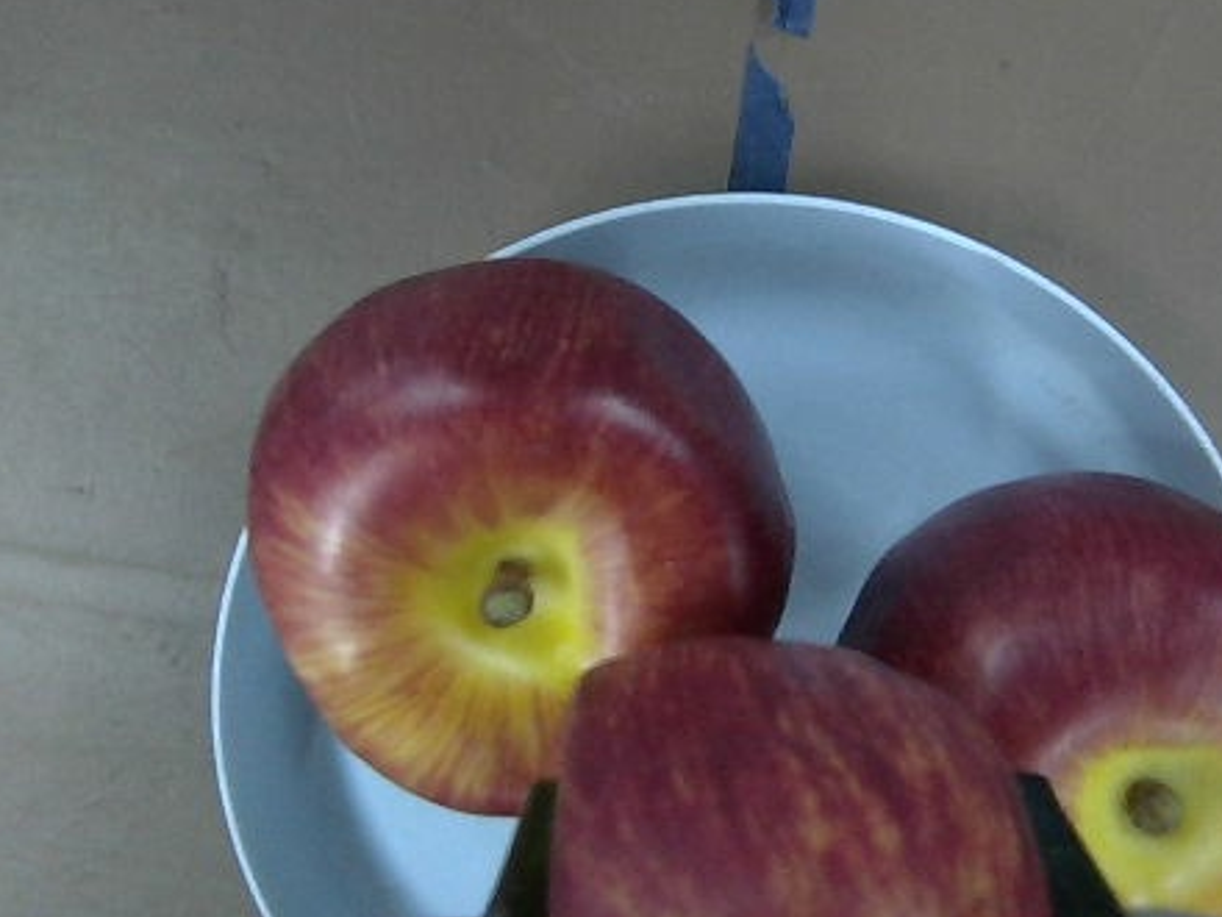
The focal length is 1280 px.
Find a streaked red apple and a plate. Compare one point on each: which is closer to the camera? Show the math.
Streaked red apple: pixel (798, 862), depth ≈ 11.5 cm
Plate: pixel (920, 370), depth ≈ 22.1 cm
Comparison: 11.5 < 22.1
Answer: streaked red apple
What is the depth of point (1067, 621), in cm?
16.7
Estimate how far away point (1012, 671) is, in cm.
16.7
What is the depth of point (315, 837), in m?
0.23
